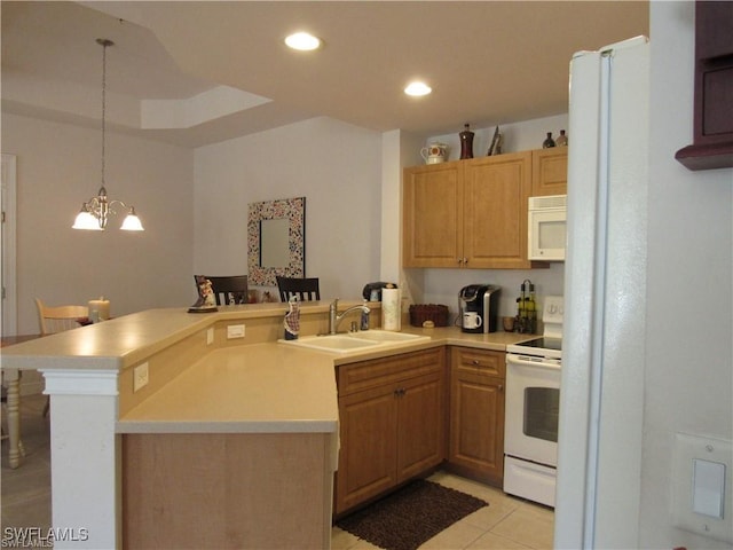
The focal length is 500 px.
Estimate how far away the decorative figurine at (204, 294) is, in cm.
258.4
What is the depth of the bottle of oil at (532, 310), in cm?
343.8
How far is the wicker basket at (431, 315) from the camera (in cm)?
382.6
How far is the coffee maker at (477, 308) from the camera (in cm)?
345.9
